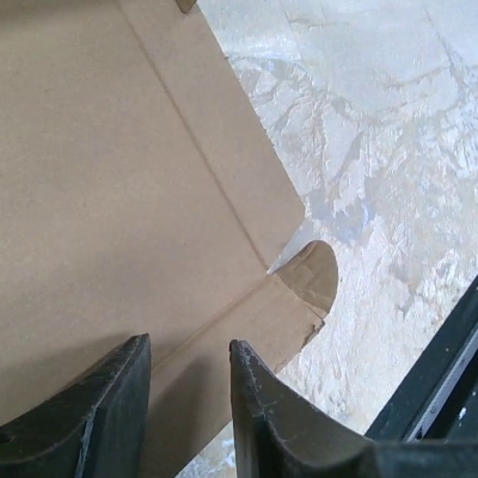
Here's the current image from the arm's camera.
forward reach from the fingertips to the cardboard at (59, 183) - 0.038 meters.
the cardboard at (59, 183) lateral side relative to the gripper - Left.
